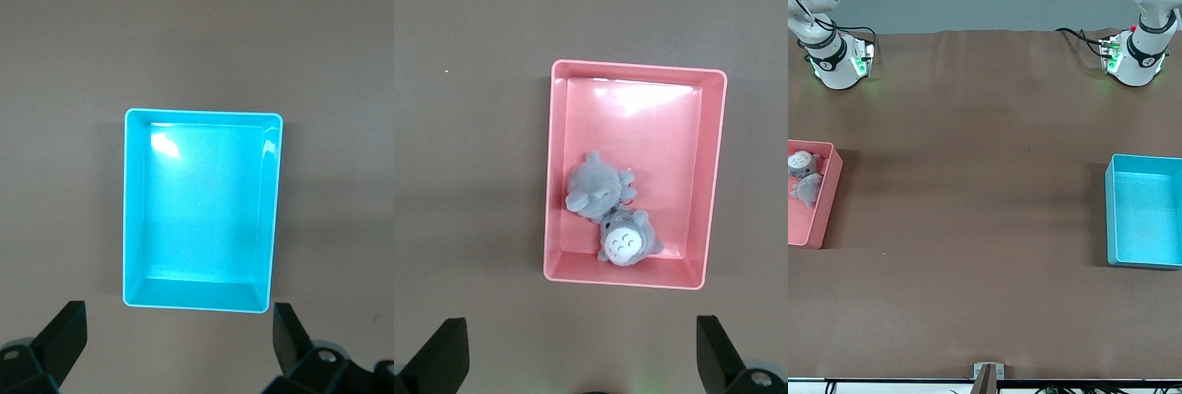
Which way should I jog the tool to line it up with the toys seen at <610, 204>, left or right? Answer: Hmm, right.
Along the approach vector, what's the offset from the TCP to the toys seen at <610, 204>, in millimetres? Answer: Estimated 445 mm.
